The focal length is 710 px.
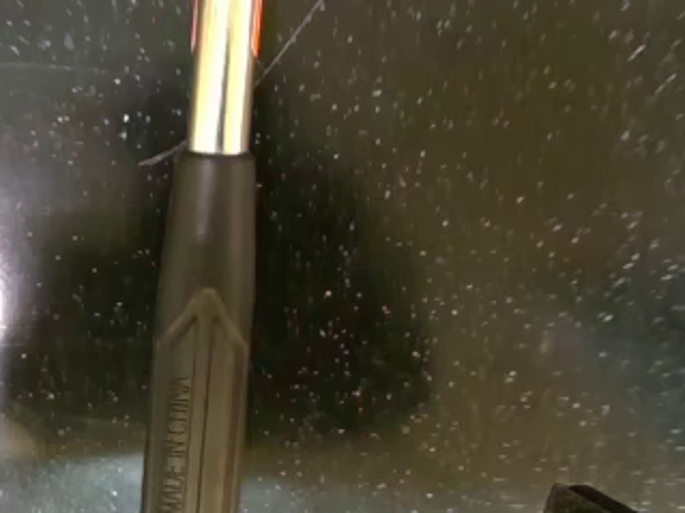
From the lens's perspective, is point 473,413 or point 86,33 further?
point 473,413

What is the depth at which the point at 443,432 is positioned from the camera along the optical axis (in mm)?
132

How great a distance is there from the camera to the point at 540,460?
13.7cm

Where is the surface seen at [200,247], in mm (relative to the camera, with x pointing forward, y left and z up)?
(105, 22, 1)

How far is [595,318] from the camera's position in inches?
5.27

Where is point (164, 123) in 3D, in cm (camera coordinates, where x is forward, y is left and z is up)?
(11.3, 2.9, 2.2)

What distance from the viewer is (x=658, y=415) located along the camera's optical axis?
14.0 centimetres

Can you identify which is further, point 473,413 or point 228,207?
point 473,413

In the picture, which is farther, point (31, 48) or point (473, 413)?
point (473, 413)

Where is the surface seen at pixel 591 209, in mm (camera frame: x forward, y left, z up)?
(130, -42, 8)

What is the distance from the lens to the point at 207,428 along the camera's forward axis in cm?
11.0

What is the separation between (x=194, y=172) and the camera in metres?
0.104

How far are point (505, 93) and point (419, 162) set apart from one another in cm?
1.8

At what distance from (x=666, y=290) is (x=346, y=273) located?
57 millimetres

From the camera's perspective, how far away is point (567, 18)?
0.406 ft

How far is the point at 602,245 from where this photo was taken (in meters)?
0.132

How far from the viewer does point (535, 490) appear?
137mm

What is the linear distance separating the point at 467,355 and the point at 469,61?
1.98 inches

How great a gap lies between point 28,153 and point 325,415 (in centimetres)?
6.9

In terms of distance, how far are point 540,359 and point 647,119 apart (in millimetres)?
44

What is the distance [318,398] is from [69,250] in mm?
51
